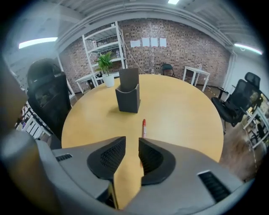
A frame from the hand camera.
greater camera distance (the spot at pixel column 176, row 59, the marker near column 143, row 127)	spot at pixel column 176, row 59
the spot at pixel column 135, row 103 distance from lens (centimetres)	23.3
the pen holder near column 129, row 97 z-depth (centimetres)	22.6
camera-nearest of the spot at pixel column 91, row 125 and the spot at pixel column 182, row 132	spot at pixel column 182, row 132
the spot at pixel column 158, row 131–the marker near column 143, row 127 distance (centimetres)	4.8
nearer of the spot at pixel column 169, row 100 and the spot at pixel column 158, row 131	spot at pixel column 158, row 131
